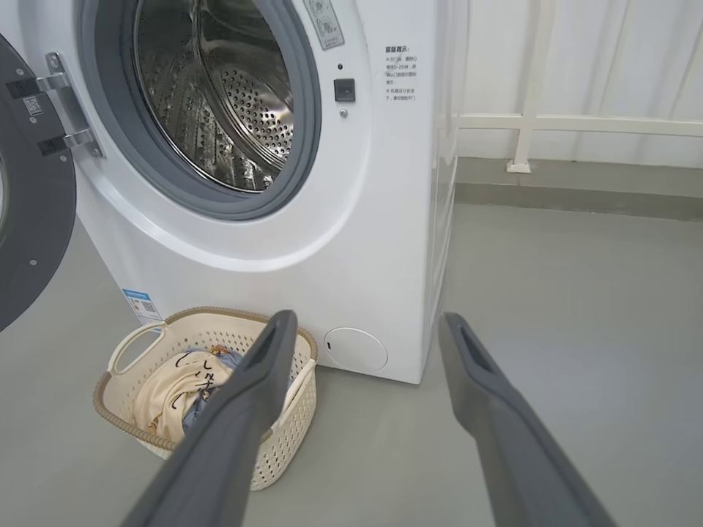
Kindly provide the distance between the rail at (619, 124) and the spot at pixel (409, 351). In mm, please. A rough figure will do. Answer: 937 mm
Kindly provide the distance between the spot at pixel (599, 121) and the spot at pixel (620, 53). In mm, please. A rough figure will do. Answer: 169 mm
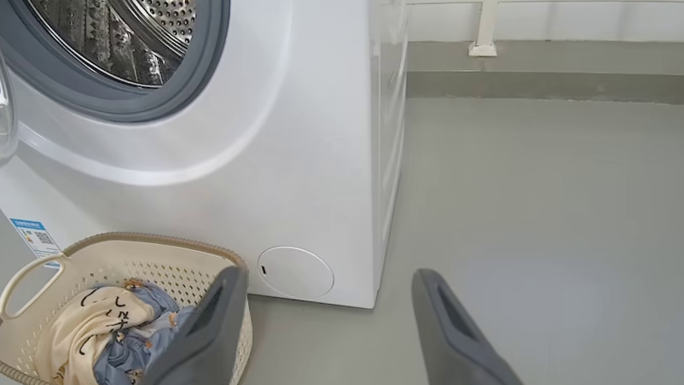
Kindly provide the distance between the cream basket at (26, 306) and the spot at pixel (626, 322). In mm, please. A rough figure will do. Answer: 741 mm
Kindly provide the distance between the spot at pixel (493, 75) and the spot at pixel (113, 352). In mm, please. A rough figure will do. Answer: 993 mm
